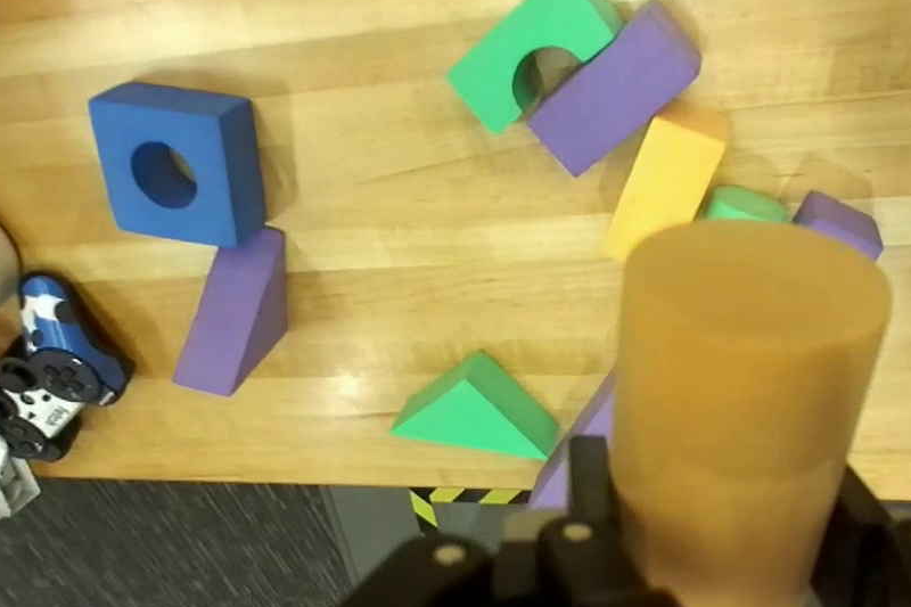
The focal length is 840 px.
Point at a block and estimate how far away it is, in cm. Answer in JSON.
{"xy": [753, 413], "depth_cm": 11.6}
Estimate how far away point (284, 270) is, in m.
0.520
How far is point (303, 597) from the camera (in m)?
2.127
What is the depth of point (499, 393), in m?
0.526
